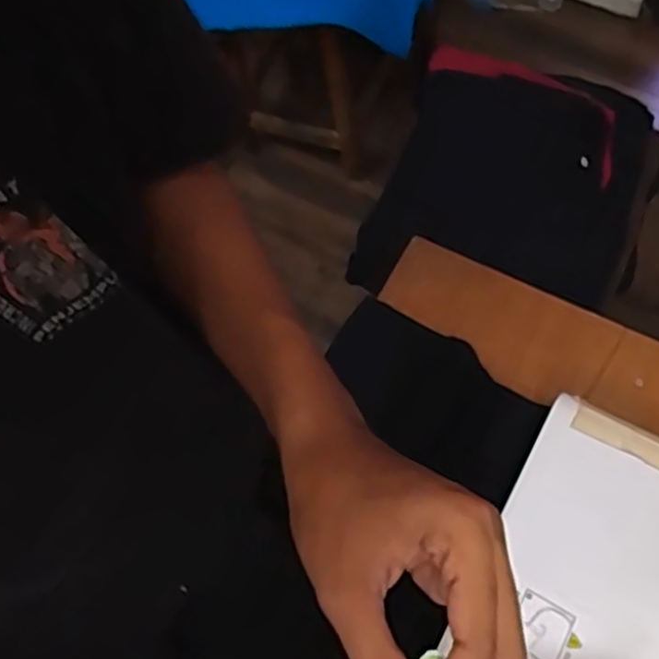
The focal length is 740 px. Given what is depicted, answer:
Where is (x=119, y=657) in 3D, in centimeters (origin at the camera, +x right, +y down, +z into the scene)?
(-12.2, 19.1, 44.9)

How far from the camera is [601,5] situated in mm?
1994

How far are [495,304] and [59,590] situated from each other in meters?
0.503

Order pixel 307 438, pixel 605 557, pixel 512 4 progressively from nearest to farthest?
pixel 307 438 → pixel 605 557 → pixel 512 4

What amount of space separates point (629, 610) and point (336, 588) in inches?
11.57

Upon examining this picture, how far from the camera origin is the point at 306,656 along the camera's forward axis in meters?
0.506

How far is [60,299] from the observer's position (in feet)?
1.025

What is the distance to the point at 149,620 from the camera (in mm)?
469

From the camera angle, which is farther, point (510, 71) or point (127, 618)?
point (510, 71)

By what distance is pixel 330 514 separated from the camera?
319 millimetres

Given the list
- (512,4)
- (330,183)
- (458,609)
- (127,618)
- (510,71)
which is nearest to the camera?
(458,609)

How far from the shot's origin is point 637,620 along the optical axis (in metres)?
0.504

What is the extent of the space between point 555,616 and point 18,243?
42.1 cm

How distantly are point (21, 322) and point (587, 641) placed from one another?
1.359 feet

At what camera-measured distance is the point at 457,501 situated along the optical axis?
30.4 cm

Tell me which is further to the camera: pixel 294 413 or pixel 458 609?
pixel 294 413

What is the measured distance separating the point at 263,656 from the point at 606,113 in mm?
973

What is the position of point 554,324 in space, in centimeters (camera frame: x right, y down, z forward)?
(23.2, -0.5, 75.7)

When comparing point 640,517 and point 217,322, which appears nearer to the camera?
point 217,322

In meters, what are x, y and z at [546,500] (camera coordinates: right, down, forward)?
(0.158, 0.124, 0.538)

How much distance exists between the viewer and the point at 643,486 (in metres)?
0.541

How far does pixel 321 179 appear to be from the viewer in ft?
5.908

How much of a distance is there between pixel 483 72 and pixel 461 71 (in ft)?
0.114
